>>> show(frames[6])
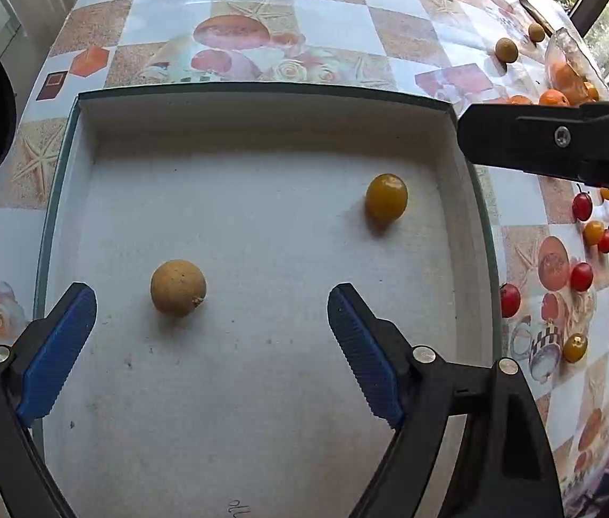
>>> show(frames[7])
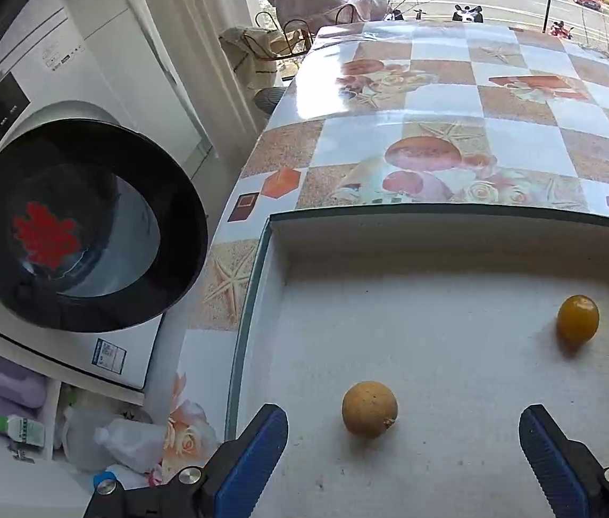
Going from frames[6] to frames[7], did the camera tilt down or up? Up.
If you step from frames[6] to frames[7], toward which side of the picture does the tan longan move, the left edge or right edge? Right edge.
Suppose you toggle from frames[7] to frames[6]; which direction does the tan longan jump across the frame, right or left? Left.
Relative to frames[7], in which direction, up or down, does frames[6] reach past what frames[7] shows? Down.
